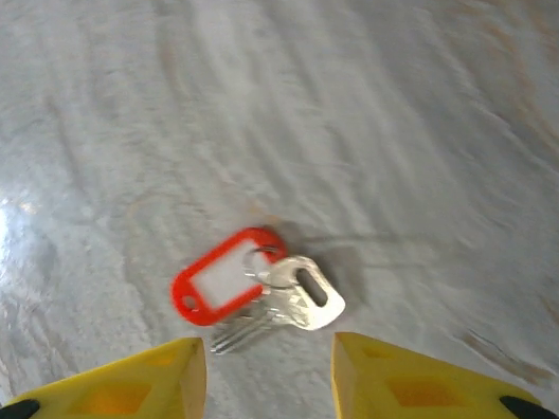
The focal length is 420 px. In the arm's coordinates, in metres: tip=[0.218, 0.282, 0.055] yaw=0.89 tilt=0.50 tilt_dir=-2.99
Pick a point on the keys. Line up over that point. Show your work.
Keys: pixel (257, 288)
Where the gripper would land: (316, 296)
Error right in the image ≈ -0.020 m
Error up in the image ≈ 0.001 m
Image right, in the arm's axes = (cos(yaw), sin(yaw)) = (cos(0.89), sin(0.89)) = (0.629, 0.777)
Image up, in the arm's axes = (-sin(yaw), cos(yaw)) = (-0.777, 0.629)
Move = error right * image right + error up * image up = -0.020 * (0.629, 0.777) + 0.001 * (-0.777, 0.629) = (-0.013, -0.015) m
Goal = tip + move = (0.218, 0.282) + (-0.013, -0.015) = (0.205, 0.267) m
Length of the move = sqrt((-0.013)^2 + (-0.015)^2) = 0.01985 m
Lined up before moving (within 0.02 m)? 0.01985 < 0.02, so yes
